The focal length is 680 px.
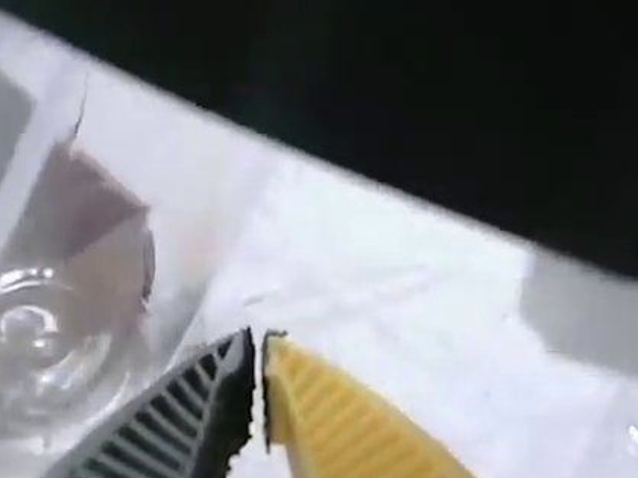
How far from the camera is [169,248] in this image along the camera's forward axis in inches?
12.49

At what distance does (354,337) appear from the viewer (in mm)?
287

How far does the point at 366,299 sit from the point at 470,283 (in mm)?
52

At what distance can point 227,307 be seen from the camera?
291 mm

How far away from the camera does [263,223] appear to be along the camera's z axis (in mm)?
339

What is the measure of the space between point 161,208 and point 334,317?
109mm

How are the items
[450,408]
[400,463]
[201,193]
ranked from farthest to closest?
1. [201,193]
2. [450,408]
3. [400,463]

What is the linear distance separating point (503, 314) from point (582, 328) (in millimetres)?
34

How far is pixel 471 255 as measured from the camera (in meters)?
0.336

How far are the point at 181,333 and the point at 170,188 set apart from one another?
102 millimetres

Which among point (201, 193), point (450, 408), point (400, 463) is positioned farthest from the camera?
point (201, 193)

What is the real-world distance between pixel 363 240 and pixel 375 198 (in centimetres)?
3.8

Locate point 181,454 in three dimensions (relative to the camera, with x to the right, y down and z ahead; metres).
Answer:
(-0.019, 0.030, 0.096)

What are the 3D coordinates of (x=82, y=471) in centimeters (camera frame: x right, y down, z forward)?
(-3.2, 3.1, 9.2)

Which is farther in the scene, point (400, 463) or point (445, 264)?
point (445, 264)

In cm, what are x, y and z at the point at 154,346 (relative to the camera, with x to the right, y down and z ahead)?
(-6.5, 4.3, 27.2)

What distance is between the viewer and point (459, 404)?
26.5cm

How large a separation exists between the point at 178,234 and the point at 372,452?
0.786ft

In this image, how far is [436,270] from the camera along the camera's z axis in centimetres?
32.4

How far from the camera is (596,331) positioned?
0.304 meters

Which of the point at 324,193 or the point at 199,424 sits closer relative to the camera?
the point at 199,424

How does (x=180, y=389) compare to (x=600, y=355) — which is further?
(x=600, y=355)

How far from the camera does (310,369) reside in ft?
0.393
